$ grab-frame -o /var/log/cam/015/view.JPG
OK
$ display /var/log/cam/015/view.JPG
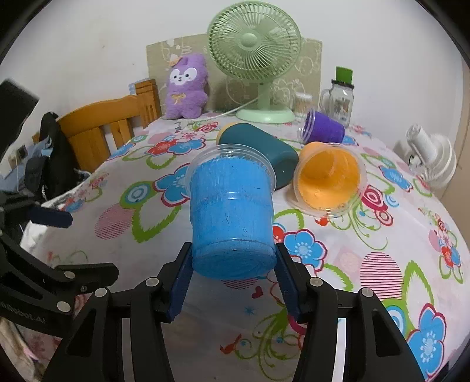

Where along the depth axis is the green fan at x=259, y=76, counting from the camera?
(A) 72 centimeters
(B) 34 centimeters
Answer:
B
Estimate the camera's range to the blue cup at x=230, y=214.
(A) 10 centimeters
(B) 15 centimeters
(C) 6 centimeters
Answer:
A
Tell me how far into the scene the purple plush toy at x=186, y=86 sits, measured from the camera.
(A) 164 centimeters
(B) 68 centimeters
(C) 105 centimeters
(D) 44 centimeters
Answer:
D
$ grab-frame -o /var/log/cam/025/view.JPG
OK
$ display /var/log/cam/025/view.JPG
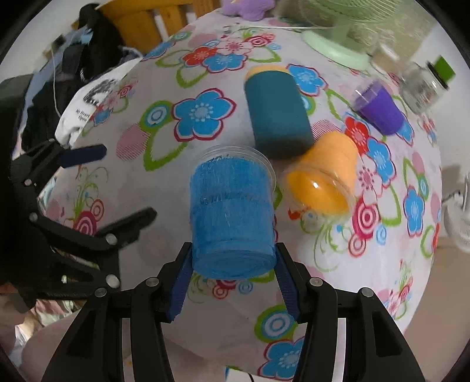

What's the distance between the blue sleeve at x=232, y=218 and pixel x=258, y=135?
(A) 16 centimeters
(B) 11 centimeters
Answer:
B
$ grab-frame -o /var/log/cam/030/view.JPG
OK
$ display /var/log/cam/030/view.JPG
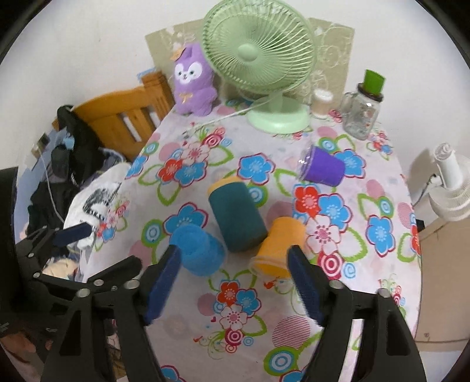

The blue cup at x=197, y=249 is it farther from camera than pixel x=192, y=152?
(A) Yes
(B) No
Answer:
B
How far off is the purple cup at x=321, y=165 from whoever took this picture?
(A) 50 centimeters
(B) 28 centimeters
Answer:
B
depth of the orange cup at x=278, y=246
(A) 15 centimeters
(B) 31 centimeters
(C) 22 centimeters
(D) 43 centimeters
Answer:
C
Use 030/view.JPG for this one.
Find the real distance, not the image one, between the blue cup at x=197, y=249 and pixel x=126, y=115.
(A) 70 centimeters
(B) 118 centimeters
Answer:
A
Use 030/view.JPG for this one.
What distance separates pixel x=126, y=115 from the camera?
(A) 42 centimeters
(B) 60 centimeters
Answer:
B
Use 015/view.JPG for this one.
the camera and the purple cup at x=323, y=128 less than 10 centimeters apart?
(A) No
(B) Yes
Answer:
A
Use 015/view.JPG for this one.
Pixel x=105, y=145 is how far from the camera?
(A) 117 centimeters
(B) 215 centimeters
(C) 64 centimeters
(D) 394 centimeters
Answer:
C
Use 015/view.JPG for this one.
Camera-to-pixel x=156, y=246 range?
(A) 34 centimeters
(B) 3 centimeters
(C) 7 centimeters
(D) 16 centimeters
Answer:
D
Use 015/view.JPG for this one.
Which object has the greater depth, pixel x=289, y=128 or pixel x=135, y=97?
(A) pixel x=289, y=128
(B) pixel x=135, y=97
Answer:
B
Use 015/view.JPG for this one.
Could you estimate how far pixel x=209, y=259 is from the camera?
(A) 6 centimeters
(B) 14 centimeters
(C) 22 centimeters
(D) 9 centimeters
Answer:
D
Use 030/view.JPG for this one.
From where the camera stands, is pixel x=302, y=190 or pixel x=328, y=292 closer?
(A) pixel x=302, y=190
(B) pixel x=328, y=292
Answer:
B
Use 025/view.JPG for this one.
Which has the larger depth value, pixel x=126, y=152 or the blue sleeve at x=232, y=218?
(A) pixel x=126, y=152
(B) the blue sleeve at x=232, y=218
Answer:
A
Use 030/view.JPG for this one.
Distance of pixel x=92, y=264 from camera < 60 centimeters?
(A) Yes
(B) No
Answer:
A
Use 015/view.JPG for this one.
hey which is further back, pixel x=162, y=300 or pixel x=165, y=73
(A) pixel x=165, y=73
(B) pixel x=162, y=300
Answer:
A
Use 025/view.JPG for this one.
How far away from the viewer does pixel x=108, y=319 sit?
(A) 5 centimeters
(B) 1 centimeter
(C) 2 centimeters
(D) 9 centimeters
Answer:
A
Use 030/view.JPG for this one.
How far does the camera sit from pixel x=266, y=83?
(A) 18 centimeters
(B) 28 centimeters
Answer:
B
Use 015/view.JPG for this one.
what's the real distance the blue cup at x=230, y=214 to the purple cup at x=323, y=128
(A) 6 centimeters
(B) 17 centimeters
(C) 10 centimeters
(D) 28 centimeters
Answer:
D
